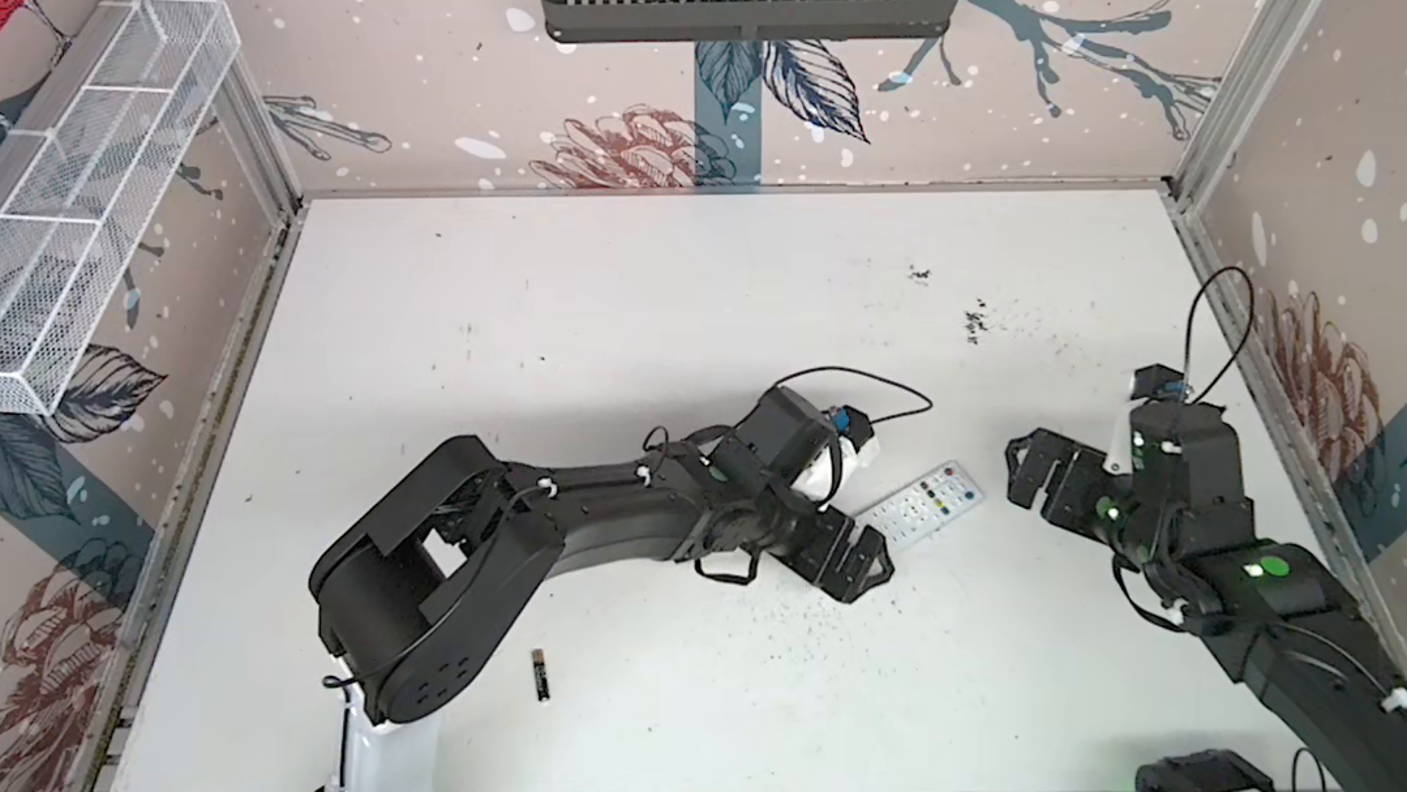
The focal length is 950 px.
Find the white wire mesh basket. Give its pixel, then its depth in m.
(7, 326), 0.722 m
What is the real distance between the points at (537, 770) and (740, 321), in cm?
51.5
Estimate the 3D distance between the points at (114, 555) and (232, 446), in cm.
14.7
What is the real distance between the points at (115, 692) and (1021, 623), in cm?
86.4
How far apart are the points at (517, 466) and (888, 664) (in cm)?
47.7
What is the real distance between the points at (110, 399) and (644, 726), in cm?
61.1
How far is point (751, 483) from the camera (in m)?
0.730
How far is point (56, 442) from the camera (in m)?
0.863
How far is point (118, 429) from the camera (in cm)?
95.3
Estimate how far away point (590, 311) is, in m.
1.117
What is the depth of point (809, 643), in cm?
86.9
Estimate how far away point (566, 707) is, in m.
0.836
